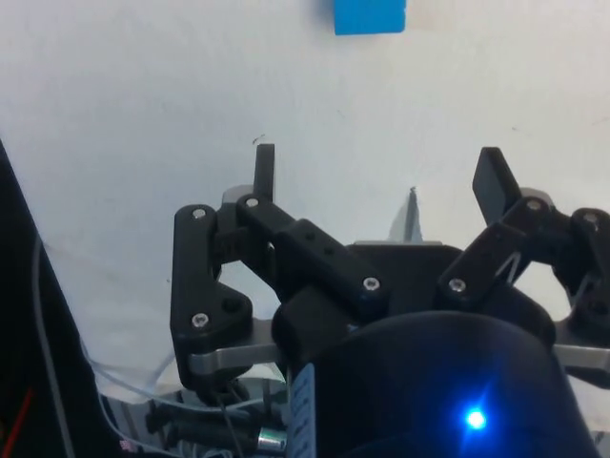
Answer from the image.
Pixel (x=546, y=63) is 0.000 m above the work surface.
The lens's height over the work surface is 0.455 m.
